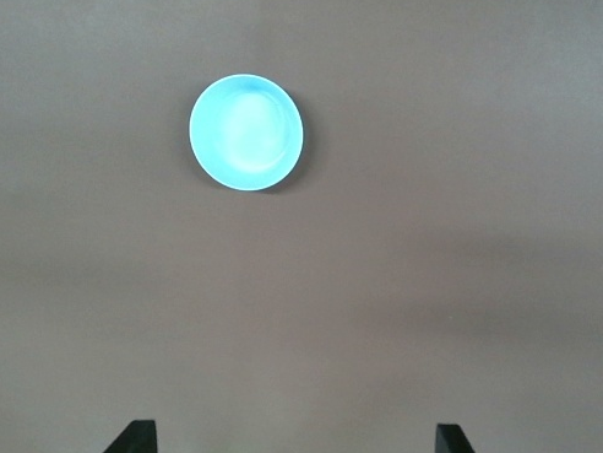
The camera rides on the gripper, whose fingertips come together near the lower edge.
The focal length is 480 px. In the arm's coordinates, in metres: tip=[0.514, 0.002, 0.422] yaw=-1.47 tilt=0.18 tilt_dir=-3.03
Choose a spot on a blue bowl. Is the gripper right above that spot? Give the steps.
Blue bowl: at (246, 133)
Where the gripper would land: (318, 207)
Gap right in the picture ~ -0.080 m
Gap up in the picture ~ 0.087 m
Picture right, in the arm's axes = (cos(yaw), sin(yaw)) = (cos(-1.47), sin(-1.47)) = (0.101, -0.995)
Picture up, in the arm's axes = (-sin(yaw), cos(yaw)) = (0.995, 0.101)
Move = gap right * picture right + gap up * picture up = -0.080 * (0.101, -0.995) + 0.087 * (0.995, 0.101) = (0.078, 0.088) m
Target = tip + move = (0.514, 0.002) + (0.078, 0.088) = (0.592, 0.090) m
Distance to move = sqrt(0.078**2 + 0.088**2) = 0.118 m
Lined up (within 0.02 m)? 0.118 >= 0.02, so no
